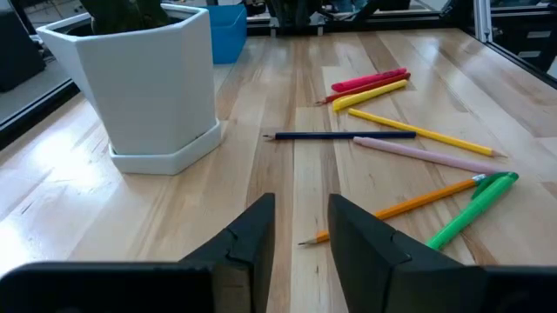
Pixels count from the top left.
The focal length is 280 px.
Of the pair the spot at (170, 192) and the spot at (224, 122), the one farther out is the spot at (224, 122).
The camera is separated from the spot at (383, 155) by 30 cm.
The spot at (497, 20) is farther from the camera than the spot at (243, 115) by 24 cm.
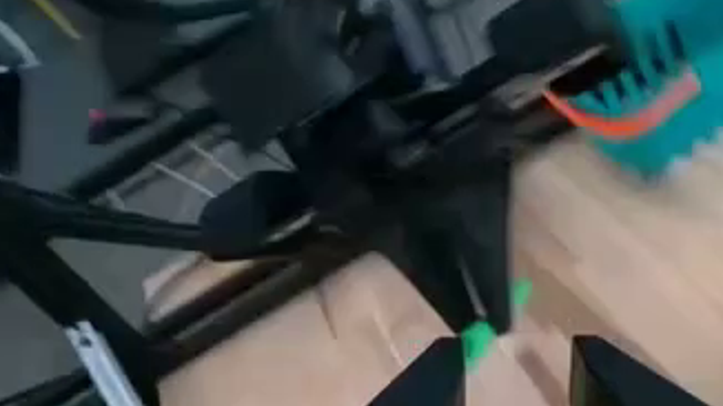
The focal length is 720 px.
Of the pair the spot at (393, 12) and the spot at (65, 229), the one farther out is the spot at (65, 229).
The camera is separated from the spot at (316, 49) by 23 cm.
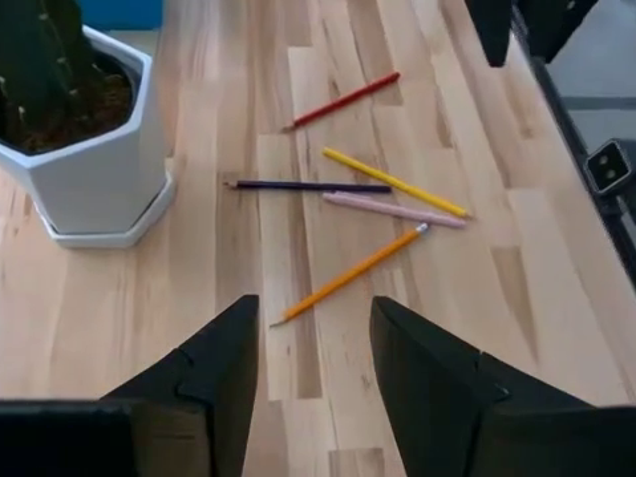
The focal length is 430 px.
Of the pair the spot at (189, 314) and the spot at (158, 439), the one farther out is the spot at (189, 314).
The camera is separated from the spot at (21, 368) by 33 cm.
